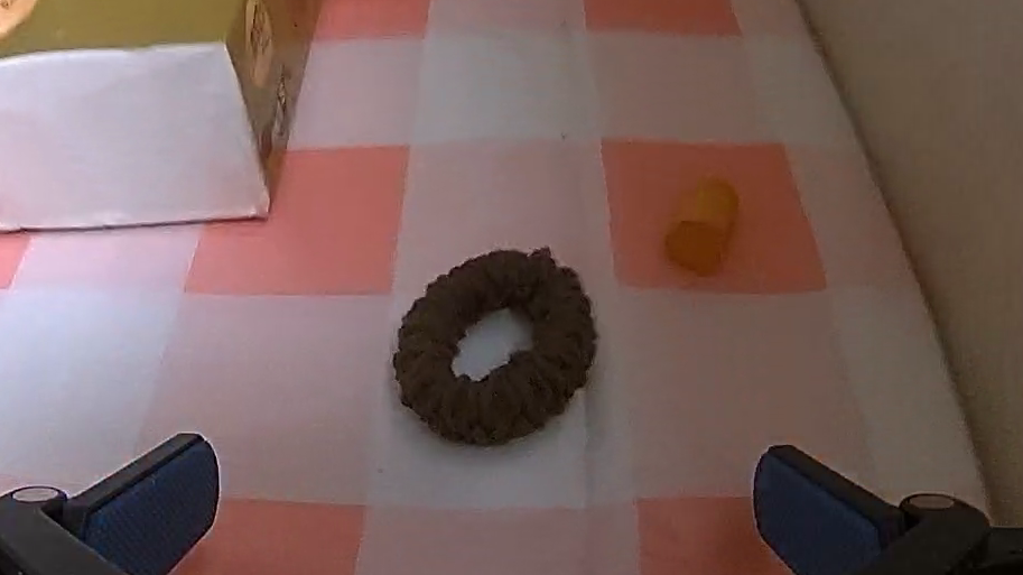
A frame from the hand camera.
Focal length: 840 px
Query: If the gripper were lined up over the small orange cylinder at [700, 231] but meant to reach the brown hair scrunchie, which way should it shift in the image, left or right?
Result: left
Query: Going from the bottom of the image toward the top, which do you get to later: the brown hair scrunchie or the small orange cylinder at [700, 231]?
Result: the small orange cylinder
Query: If you rotated this photo by 180 degrees, would the brown hair scrunchie be the lower of the two, compared with the small orange cylinder at [700, 231]?
Result: no
Query: Suppose the brown hair scrunchie is pushed on its left side, camera view. Does it slide toward the small orange cylinder at [700, 231]?
Result: yes
